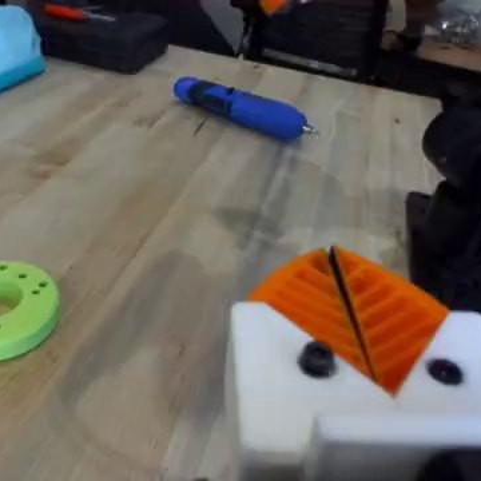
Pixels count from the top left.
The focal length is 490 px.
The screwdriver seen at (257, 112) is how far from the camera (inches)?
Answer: 25.6in
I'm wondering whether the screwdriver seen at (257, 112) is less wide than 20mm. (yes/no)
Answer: no
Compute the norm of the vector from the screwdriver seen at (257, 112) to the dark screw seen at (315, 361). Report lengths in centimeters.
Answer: 58.1cm
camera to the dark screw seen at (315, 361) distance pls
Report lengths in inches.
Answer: 4.3in
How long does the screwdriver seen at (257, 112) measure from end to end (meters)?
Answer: 0.212m
